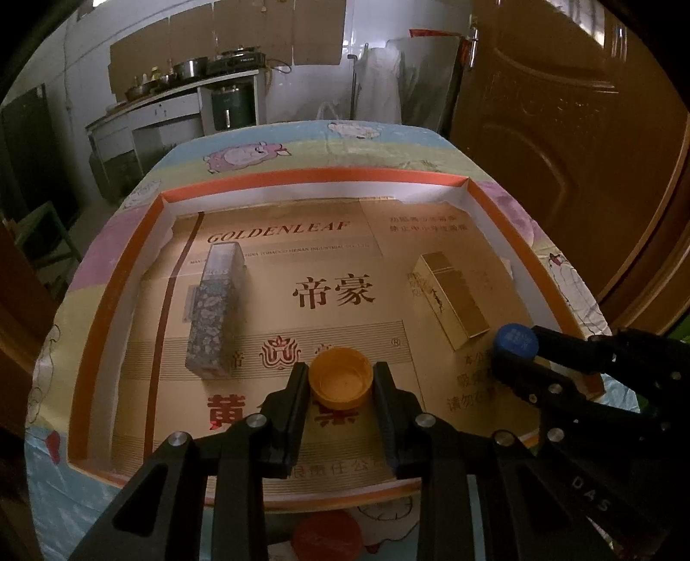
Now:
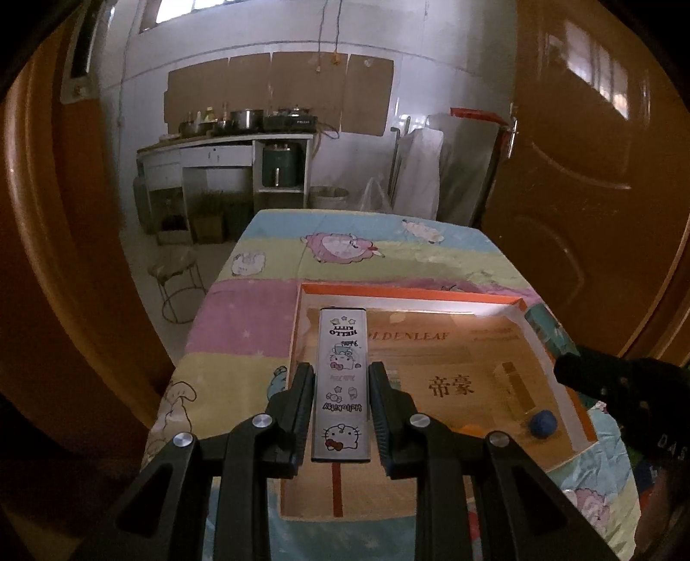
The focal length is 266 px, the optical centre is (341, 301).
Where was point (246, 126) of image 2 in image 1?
[190, 76]
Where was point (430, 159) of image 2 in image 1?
[387, 77]
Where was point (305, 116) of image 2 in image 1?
[249, 54]
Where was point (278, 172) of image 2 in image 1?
[229, 114]
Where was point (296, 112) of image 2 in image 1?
[240, 52]
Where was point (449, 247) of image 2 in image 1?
[383, 141]
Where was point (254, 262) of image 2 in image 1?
[148, 191]
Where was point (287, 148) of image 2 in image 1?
[235, 88]
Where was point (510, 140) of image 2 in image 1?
[471, 49]
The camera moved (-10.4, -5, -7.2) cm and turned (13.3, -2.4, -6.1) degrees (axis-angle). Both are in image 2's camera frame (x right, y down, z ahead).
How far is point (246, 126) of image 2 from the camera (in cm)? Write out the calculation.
Same point in image 1: (190, 76)
Lens distortion: too large to triangulate
Estimated depth ≈ 127.5 cm
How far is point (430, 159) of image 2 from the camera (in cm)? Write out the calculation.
Same point in image 1: (387, 77)
Lens distortion: too large to triangulate
Estimated depth ≈ 117.9 cm
